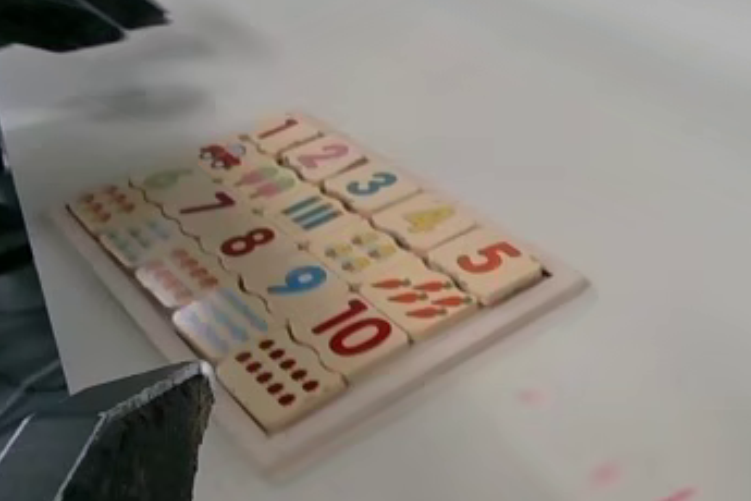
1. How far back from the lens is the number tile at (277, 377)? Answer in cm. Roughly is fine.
26 cm
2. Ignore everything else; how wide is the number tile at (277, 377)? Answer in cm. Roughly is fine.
3 cm
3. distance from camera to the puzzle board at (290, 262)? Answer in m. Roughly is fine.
0.31 m
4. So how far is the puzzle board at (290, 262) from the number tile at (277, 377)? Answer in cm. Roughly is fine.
6 cm
